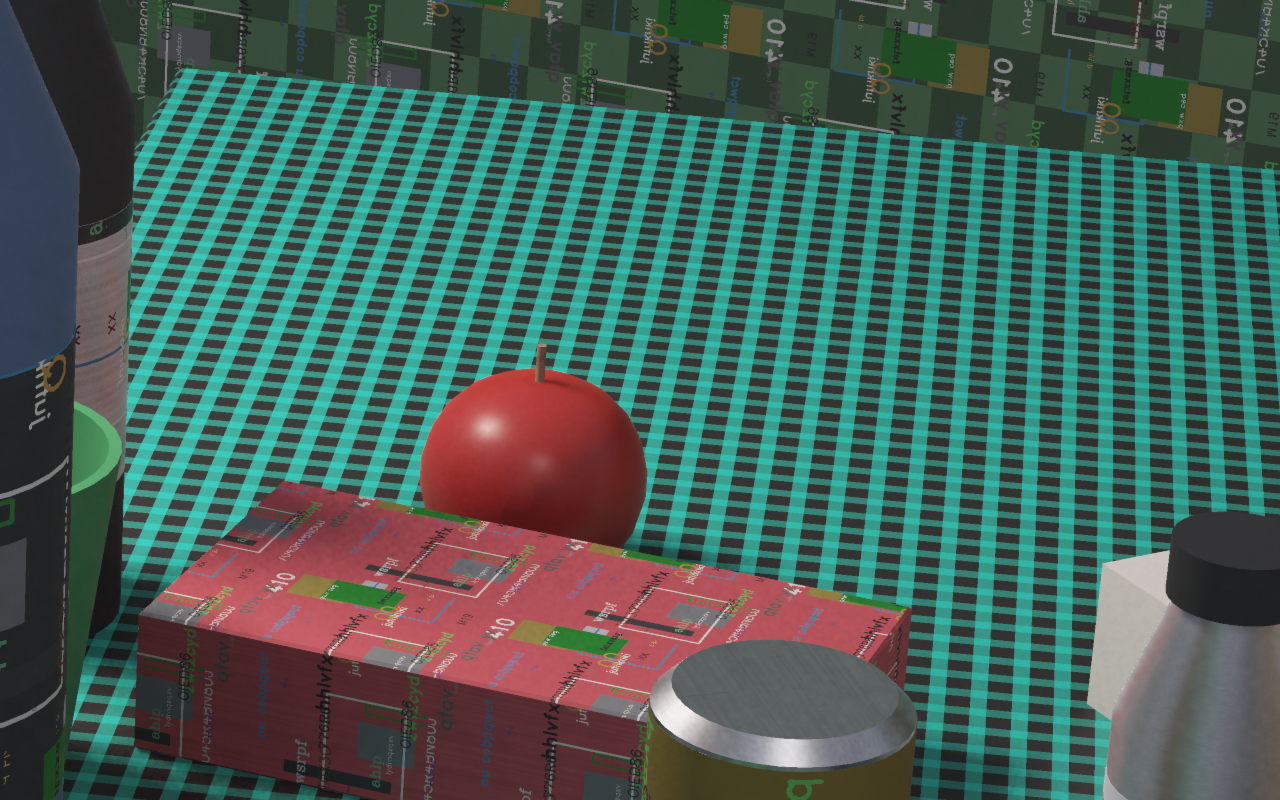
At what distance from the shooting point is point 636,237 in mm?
1608

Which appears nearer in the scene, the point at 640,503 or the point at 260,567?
the point at 260,567

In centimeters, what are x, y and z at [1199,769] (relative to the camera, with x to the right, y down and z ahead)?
(11.7, 7.8, 106.3)

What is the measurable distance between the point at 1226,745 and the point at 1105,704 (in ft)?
0.799

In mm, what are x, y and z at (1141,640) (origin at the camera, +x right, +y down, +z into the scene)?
(127, 61, 1288)

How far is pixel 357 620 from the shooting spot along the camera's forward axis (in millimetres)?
1241

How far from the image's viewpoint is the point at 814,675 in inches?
39.55

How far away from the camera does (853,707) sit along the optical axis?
39.06 inches

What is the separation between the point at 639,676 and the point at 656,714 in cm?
23.1

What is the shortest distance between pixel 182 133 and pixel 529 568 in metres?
0.431

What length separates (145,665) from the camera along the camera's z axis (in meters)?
1.242

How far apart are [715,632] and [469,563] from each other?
70mm

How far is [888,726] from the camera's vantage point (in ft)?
3.240

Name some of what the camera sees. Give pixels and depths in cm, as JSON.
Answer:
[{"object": "box", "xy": [447, 650], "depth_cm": 122.9}]

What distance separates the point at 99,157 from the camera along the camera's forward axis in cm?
125.8

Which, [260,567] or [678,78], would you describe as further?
[678,78]

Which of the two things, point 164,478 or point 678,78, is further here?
point 678,78

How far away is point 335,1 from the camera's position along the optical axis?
11.840 feet
